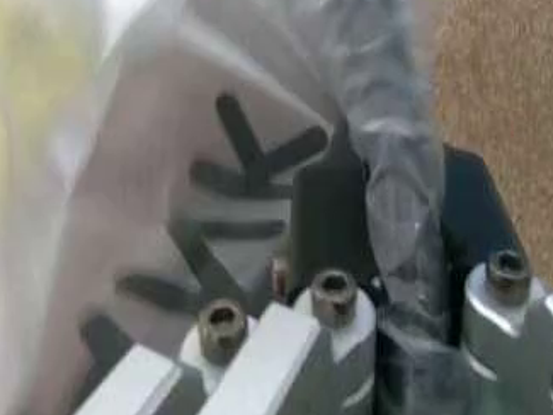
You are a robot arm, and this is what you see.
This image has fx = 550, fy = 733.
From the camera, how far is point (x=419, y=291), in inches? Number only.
3.6
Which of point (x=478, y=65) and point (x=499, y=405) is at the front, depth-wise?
point (x=499, y=405)
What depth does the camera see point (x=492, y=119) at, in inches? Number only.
13.4
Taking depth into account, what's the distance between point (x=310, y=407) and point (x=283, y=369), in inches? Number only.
0.3
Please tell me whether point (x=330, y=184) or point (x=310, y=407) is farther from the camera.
point (x=330, y=184)
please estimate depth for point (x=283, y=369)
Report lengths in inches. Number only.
2.8
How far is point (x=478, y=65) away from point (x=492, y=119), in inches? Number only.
1.2
